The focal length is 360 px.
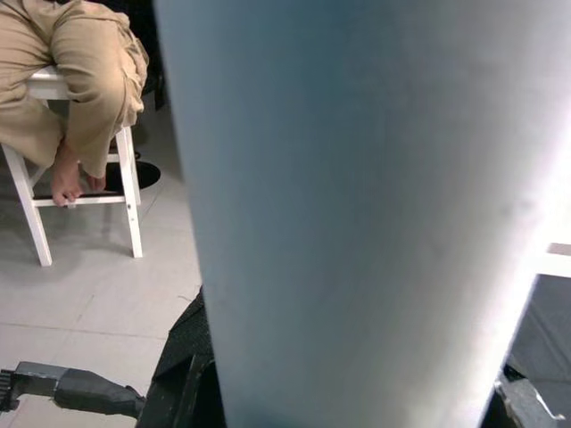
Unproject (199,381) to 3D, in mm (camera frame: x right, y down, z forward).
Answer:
(-15, 29, 62)

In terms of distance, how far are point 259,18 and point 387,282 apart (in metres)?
0.04

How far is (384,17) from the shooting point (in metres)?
0.04

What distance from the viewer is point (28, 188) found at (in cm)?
104.2

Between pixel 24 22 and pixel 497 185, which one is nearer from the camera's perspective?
pixel 497 185

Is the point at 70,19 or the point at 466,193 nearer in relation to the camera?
the point at 466,193

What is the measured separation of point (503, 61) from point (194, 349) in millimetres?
65

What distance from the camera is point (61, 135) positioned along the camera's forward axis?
0.94 metres

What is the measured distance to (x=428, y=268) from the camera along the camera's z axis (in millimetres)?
48

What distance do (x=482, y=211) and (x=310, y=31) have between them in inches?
1.18

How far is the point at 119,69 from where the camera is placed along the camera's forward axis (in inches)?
34.73

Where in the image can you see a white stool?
[100, 200]

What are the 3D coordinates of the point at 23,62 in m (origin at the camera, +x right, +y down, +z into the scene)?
(-0.610, -0.338, 0.836)

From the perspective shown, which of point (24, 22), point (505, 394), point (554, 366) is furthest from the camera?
point (24, 22)

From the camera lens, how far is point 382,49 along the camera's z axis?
38 mm

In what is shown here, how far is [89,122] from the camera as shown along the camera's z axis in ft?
2.94

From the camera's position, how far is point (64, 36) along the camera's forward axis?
83.8 centimetres

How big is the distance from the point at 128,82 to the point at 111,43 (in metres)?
0.10
